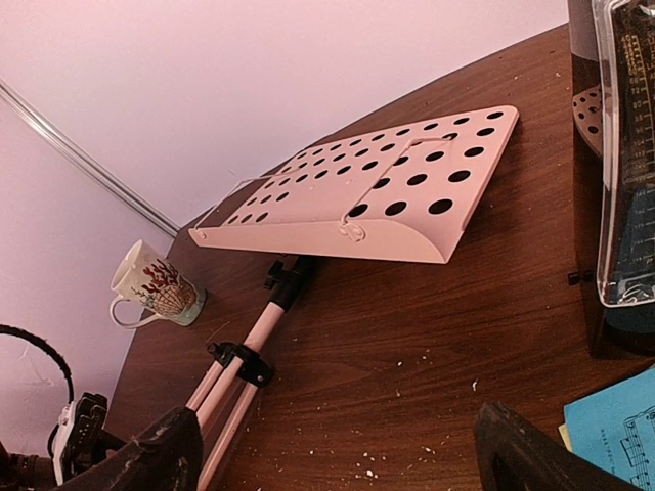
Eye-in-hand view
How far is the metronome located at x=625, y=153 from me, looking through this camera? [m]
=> 0.090
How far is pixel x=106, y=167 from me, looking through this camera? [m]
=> 0.753
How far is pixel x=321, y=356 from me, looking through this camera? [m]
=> 0.320
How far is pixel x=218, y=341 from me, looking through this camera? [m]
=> 0.447
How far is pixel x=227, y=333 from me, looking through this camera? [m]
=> 0.442
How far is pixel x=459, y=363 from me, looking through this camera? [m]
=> 0.233
